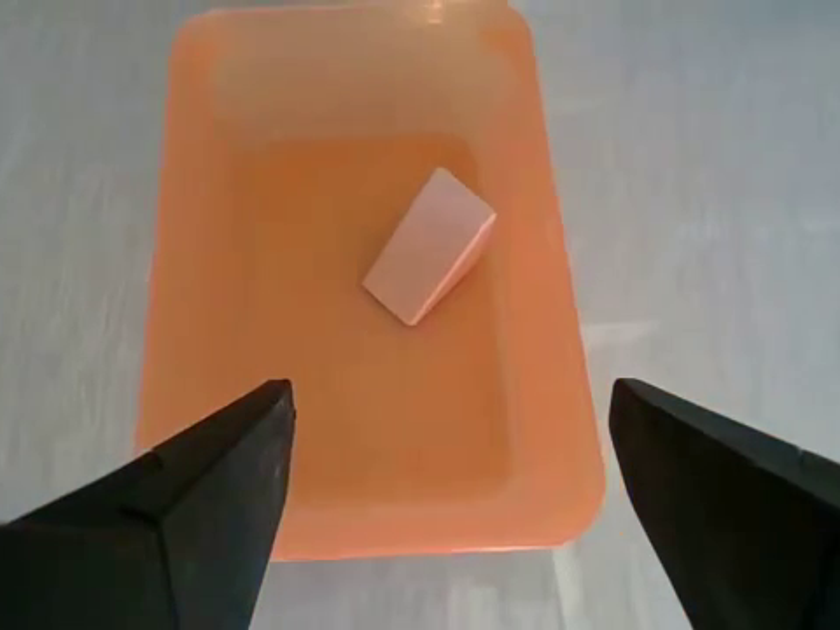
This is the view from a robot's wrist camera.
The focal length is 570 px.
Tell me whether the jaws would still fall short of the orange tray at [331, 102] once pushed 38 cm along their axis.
No
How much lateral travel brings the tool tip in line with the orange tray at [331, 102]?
Left 37 mm
